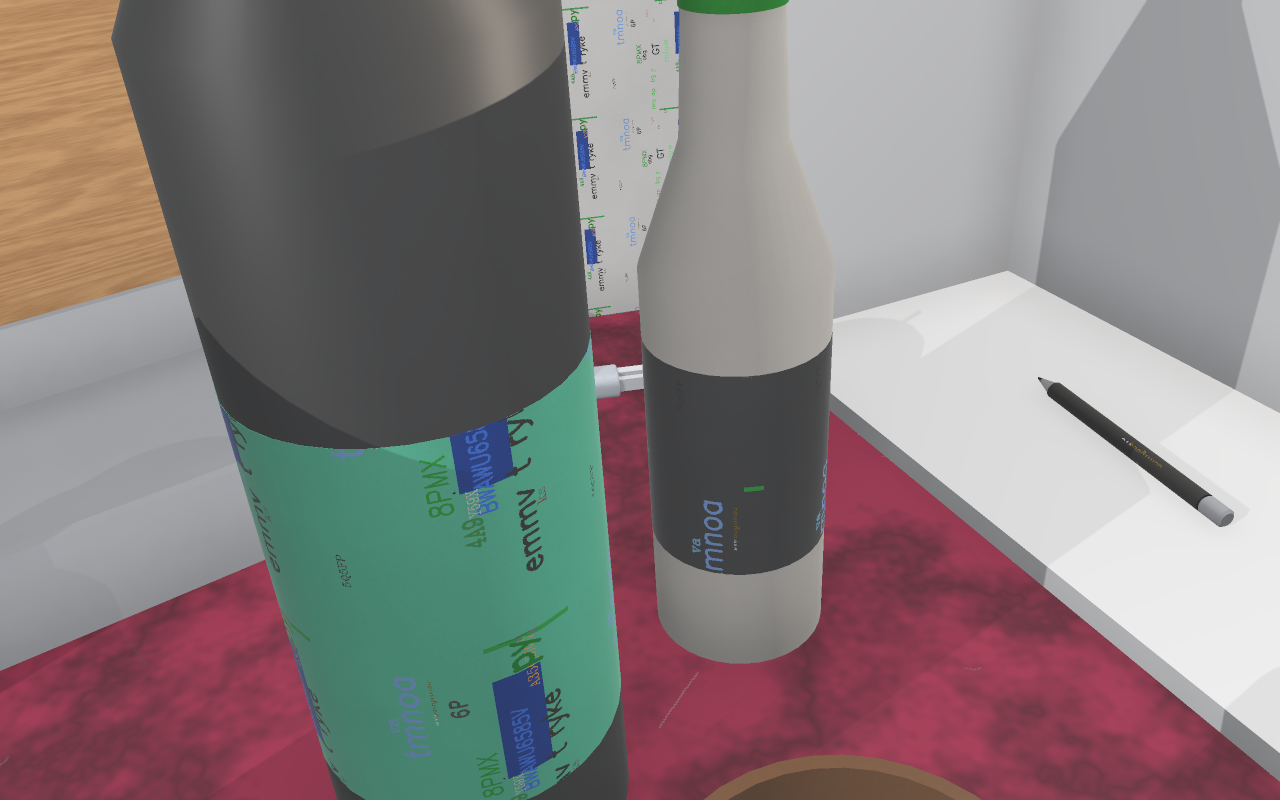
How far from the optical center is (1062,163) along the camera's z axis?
554 mm

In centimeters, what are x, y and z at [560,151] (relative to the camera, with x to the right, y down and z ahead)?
(-1.6, -5.1, 22.4)

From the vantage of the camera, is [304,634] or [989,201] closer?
[304,634]

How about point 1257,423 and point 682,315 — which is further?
point 1257,423

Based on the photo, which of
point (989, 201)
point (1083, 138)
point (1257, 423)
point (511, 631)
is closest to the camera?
point (511, 631)

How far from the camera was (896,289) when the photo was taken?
0.583m

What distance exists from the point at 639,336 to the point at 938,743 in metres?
0.298

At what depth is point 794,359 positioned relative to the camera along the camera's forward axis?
0.322 meters

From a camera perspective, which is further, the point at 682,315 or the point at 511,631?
the point at 682,315

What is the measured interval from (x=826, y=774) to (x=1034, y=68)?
0.457 metres

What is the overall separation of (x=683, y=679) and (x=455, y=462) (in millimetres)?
175

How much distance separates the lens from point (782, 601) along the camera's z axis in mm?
369

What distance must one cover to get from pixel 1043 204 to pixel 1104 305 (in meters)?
0.063

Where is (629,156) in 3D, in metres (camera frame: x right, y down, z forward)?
(-0.005, -0.126, 0.569)

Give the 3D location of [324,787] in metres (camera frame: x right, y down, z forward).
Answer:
(-0.099, 0.122, 0.344)

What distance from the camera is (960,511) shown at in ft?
1.445

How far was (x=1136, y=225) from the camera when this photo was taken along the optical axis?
0.521m

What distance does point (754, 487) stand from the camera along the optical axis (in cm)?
34.1

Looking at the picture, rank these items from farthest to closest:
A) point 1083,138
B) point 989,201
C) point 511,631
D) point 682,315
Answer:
point 989,201, point 1083,138, point 682,315, point 511,631

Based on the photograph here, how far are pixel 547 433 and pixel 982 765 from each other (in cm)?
19.0

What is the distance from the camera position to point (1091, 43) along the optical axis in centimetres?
51.7

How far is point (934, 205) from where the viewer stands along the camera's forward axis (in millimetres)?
568

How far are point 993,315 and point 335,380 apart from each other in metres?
0.430
